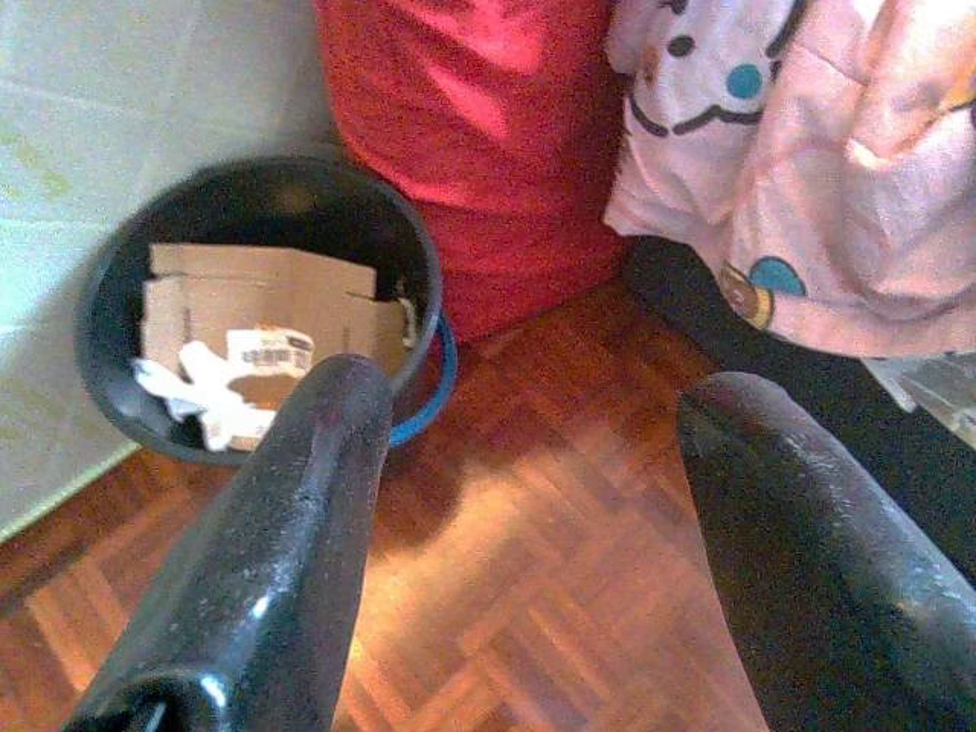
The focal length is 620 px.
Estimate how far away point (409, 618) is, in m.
0.668
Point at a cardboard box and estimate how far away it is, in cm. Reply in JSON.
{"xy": [208, 290], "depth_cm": 59.2}
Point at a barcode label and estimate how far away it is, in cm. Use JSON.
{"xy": [266, 351], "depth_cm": 63.1}
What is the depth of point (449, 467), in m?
0.734
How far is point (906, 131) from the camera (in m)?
0.400
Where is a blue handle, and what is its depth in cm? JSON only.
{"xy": [449, 351], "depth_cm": 59.9}
